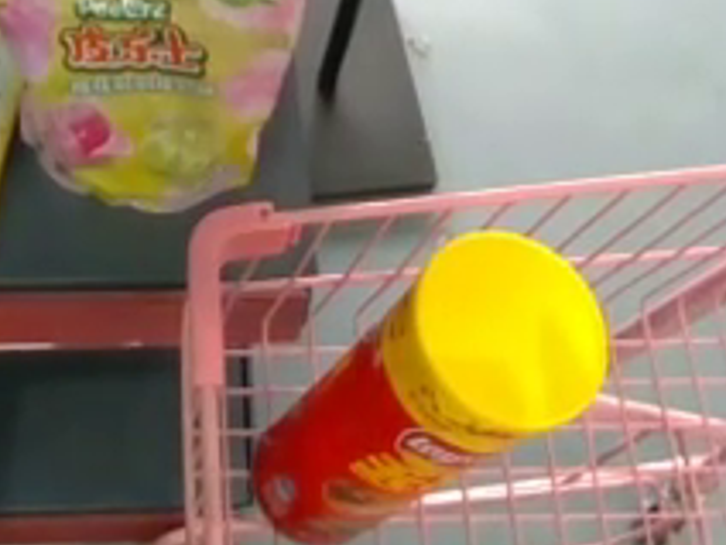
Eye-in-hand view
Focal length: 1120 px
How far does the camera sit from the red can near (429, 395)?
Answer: 367 mm
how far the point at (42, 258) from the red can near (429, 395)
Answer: 346 mm
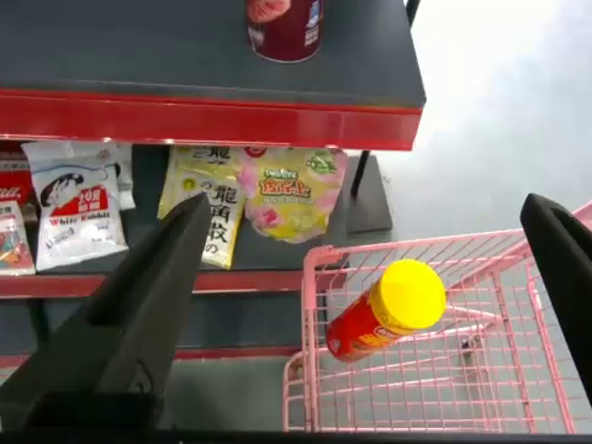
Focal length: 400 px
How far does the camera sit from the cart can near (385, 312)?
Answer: 368 mm
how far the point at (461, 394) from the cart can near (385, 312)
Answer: 873 mm
